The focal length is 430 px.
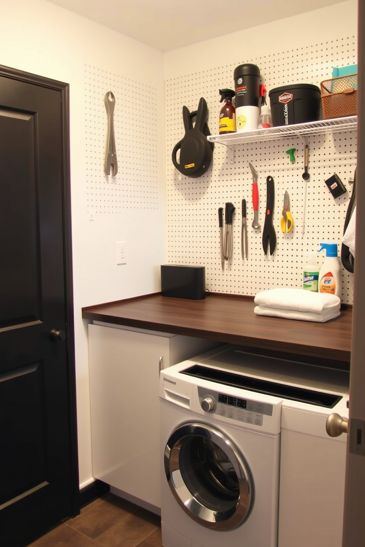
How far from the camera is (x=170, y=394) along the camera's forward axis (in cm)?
173

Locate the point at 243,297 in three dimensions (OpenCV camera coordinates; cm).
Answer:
(34, 13, 245)

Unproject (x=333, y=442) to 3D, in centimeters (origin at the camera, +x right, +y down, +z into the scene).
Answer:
(47, 52, 134)

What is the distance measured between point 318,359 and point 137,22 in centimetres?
188

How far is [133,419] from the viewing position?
205 cm

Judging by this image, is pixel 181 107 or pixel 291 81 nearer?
pixel 291 81

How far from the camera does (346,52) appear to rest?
199 centimetres

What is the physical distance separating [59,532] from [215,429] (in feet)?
3.35

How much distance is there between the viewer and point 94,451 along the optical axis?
7.34 ft

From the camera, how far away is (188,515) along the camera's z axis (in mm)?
1712

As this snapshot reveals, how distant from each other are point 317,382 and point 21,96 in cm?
165

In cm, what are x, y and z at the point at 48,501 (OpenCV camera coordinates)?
(-62, 106, 201)

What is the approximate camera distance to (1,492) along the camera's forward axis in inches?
71.7

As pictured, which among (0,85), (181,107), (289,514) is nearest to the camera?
(289,514)

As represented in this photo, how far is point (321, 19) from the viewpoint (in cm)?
204

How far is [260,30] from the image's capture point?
7.33ft

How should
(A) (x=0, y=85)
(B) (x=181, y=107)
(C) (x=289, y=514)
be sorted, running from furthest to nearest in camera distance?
1. (B) (x=181, y=107)
2. (A) (x=0, y=85)
3. (C) (x=289, y=514)

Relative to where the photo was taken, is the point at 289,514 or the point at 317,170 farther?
the point at 317,170

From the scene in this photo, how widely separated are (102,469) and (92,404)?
0.33 metres

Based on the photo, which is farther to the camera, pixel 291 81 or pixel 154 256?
pixel 154 256

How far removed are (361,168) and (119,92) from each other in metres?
1.98

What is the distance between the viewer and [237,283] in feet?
8.09

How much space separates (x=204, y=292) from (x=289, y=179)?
769 millimetres
